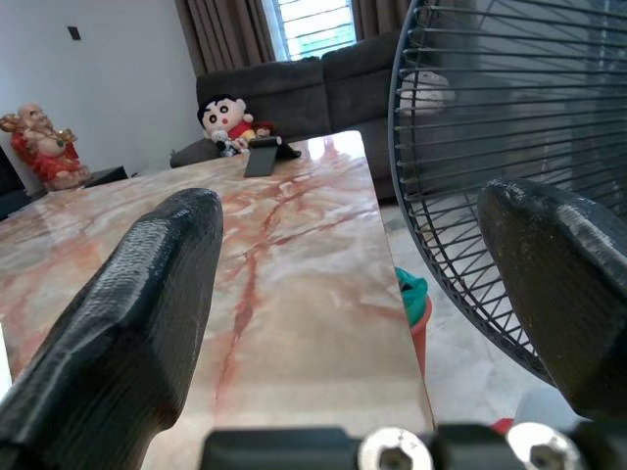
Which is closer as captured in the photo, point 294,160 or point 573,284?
point 573,284

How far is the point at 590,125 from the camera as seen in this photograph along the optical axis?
21.2 centimetres

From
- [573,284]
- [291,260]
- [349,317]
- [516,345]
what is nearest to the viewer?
[573,284]

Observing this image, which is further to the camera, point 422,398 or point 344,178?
point 344,178

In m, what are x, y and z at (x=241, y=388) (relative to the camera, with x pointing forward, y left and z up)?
(0.279, 0.050, -0.109)

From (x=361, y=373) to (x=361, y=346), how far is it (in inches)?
1.03

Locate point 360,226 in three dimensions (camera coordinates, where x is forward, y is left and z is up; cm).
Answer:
(46.3, -5.5, 0.7)

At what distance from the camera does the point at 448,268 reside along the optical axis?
249mm

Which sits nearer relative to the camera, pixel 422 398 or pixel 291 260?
pixel 422 398

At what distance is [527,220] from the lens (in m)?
0.077

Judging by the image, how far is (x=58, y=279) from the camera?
0.519m

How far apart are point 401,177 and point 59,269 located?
1.720 ft

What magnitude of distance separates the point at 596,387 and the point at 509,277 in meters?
0.029

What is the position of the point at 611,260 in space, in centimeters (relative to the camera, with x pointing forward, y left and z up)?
(5.9, -4.4, -0.4)

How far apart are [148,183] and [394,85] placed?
82.4 cm

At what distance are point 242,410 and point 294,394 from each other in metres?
0.036

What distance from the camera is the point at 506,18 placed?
19.7cm

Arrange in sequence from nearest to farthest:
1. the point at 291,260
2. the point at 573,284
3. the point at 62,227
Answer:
the point at 573,284 < the point at 291,260 < the point at 62,227

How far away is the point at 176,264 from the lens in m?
0.066

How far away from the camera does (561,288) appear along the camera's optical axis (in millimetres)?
68

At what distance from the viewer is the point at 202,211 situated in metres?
0.083

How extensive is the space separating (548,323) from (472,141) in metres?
0.157

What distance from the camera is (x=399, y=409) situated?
0.235 meters
